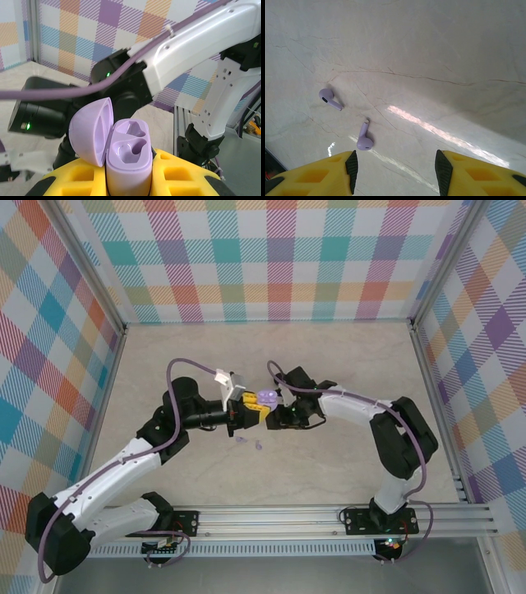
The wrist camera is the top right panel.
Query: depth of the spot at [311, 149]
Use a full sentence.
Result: From the viewpoint of this photo, the spot at [311, 149] is 24.2 centimetres away.
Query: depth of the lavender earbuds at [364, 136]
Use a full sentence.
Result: From the viewpoint of this photo, the lavender earbuds at [364, 136] is 16.7 centimetres away.
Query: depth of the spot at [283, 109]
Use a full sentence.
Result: From the viewpoint of this photo, the spot at [283, 109] is 25.8 centimetres away.
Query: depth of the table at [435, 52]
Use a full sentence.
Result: From the viewpoint of this photo, the table at [435, 52] is 11.4 centimetres away.
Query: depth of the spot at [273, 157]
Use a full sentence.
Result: From the viewpoint of this photo, the spot at [273, 157] is 33.2 centimetres away.
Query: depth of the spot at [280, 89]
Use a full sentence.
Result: From the viewpoint of this photo, the spot at [280, 89] is 24.6 centimetres away.
